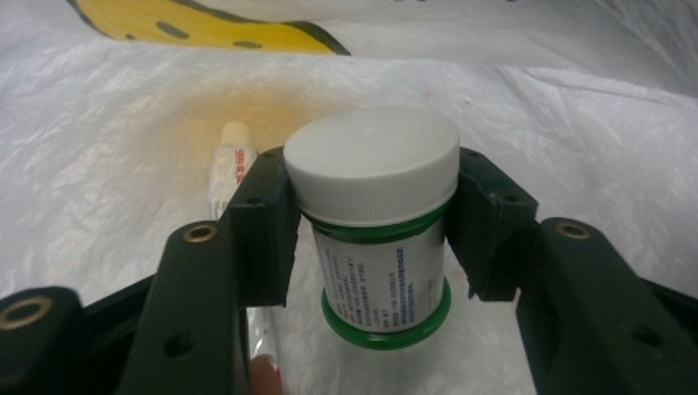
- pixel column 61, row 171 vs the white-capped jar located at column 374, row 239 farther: pixel column 61, row 171
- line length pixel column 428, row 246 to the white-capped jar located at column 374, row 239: 0.5 inches
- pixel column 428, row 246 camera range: 2.9 inches
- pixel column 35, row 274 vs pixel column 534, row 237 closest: pixel column 534, row 237
